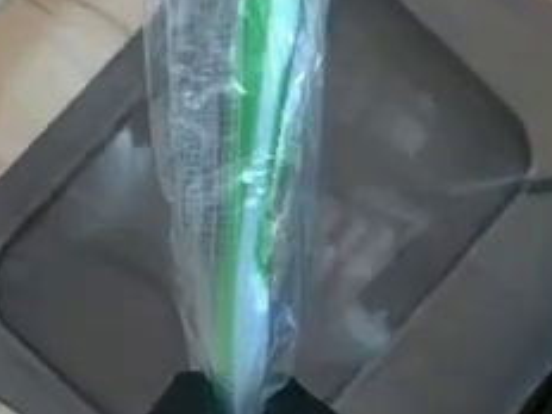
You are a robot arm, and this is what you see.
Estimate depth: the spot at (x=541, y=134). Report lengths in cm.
I'd estimate 29.4 cm.
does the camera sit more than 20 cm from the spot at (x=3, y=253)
yes
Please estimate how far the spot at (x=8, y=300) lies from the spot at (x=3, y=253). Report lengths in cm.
It comes to 1.6 cm.
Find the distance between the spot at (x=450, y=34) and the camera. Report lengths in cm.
Approximately 29.0 cm.
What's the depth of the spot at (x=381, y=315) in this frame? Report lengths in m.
Estimated at 0.277 m.
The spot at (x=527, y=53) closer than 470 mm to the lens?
yes
